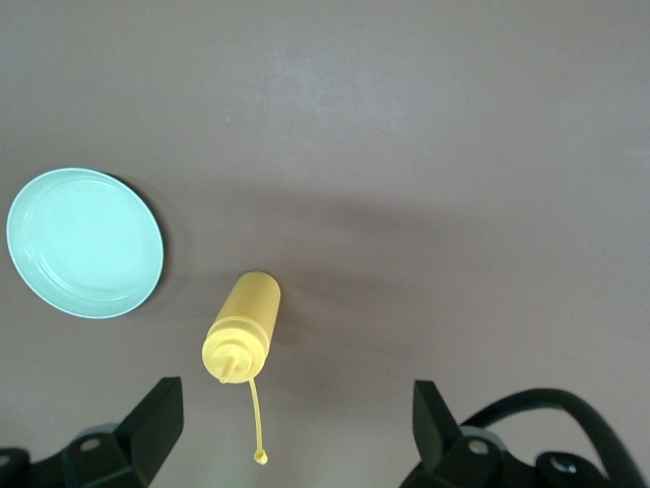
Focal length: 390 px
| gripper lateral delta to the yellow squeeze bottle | left: 7.3 cm |
